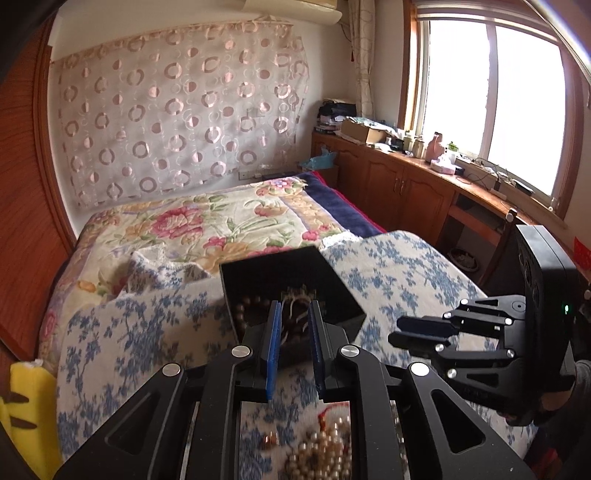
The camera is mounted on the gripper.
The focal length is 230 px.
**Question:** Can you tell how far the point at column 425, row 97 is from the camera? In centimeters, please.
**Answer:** 134.3

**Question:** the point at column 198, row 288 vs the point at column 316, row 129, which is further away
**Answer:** point at column 316, row 129

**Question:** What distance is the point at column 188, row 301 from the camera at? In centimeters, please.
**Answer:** 28.0

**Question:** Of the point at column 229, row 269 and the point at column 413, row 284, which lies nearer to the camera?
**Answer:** point at column 229, row 269

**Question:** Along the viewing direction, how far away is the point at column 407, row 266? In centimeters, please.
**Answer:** 36.3

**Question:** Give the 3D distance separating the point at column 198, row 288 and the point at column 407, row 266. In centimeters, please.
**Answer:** 34.0

